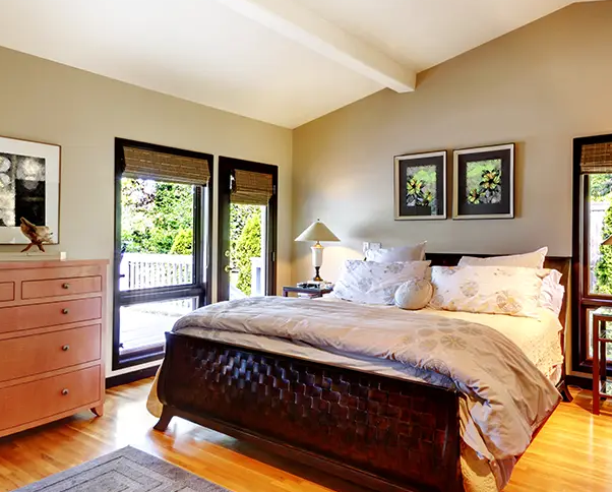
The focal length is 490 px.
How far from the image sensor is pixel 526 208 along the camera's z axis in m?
4.03

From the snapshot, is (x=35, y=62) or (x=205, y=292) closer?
(x=35, y=62)

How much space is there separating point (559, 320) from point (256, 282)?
3.03 m

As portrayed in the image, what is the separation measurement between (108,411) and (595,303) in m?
3.75

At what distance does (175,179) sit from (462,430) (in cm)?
332

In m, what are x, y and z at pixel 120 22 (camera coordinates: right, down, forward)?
(-1.25, -1.51, 3.31)

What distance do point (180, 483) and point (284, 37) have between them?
3.10 m

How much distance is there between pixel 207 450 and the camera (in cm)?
288

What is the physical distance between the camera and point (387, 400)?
2184mm

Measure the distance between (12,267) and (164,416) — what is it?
1.28m

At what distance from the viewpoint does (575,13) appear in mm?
3712

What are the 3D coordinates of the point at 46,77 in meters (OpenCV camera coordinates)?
(-1.86, -1.21, 3.57)

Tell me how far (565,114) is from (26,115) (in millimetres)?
4061

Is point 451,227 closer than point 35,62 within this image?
No

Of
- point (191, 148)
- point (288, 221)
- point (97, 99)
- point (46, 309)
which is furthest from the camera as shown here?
point (288, 221)

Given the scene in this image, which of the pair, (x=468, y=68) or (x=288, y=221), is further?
(x=288, y=221)

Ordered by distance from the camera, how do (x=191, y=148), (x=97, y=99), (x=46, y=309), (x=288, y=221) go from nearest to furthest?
(x=46, y=309) < (x=97, y=99) < (x=191, y=148) < (x=288, y=221)

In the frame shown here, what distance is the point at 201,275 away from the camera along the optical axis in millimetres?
4762

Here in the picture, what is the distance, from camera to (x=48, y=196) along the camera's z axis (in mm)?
3599

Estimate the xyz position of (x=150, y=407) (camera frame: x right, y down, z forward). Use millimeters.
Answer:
(-987, 1028, 3213)

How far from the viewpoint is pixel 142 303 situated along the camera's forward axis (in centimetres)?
431

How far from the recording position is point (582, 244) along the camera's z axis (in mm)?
3804

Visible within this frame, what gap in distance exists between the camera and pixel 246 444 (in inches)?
117
